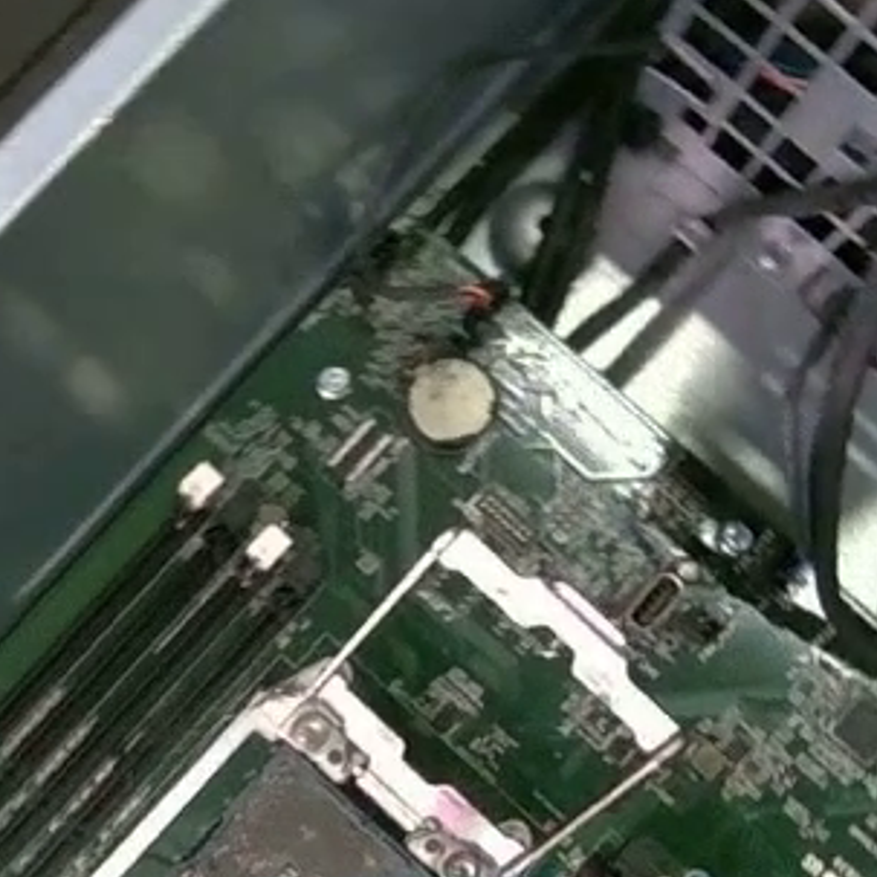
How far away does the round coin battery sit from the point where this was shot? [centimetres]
26.7cm.
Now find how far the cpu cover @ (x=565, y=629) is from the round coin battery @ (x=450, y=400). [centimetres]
6.0cm.
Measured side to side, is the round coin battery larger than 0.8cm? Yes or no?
Yes.
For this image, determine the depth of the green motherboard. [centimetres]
26.5cm.
